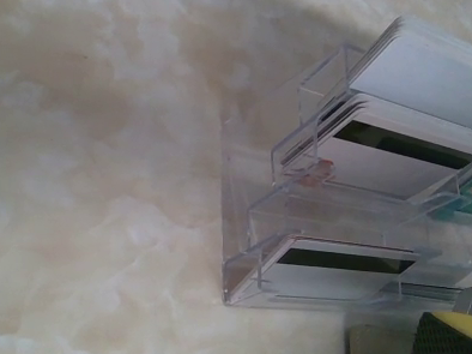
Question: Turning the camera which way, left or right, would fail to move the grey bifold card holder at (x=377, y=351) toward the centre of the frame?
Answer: left

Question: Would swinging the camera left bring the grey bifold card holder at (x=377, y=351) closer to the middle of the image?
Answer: no

